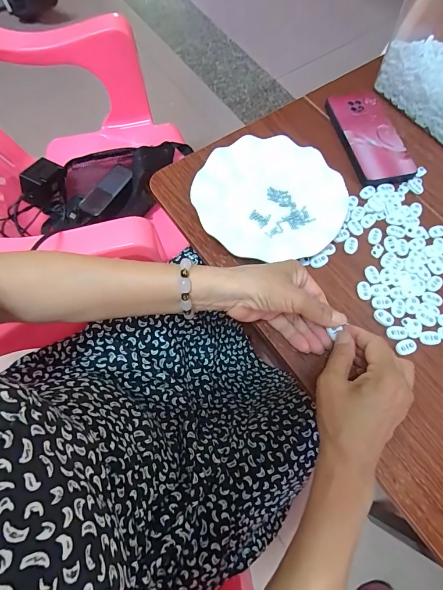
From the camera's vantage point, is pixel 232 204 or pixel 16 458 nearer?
pixel 16 458

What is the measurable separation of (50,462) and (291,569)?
20.7 cm

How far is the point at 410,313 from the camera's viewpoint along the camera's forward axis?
1.231ft

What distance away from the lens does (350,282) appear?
39.4 cm

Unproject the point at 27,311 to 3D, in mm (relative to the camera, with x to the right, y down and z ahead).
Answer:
(-178, 15, 300)

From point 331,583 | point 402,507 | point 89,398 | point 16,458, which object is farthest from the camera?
point 89,398

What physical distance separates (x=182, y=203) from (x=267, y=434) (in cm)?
32.7

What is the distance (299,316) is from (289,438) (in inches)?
7.21

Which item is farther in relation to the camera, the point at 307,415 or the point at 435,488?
the point at 307,415

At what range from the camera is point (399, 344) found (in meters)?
0.361

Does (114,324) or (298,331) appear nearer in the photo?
(298,331)

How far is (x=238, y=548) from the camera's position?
412 millimetres

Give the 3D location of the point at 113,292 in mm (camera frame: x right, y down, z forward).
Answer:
(-101, -2, 304)

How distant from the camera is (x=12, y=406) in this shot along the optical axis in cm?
20.6

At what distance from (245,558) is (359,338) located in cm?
36.7

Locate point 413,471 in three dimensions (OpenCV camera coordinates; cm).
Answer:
(18.9, 17.4, 32.1)

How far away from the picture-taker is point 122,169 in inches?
26.79

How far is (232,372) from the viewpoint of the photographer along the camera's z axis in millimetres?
571

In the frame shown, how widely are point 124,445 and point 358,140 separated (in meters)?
0.497

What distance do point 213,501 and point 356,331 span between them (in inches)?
10.35

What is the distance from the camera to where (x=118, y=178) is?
0.668 m

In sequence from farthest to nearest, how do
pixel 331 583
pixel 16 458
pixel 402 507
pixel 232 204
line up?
pixel 232 204, pixel 402 507, pixel 331 583, pixel 16 458

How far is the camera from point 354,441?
268 millimetres
